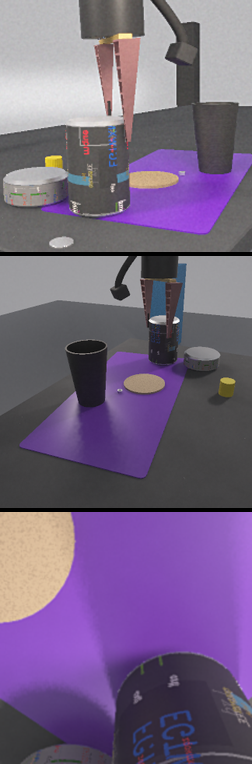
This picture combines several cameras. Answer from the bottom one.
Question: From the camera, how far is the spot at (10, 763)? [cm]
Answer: 22.7 cm.

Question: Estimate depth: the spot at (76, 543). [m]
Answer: 0.168 m.

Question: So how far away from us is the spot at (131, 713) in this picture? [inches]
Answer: 6.1 in.

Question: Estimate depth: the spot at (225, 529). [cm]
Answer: 16.6 cm.

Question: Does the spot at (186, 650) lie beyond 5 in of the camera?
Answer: Yes.

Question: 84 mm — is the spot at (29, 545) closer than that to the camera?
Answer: No.

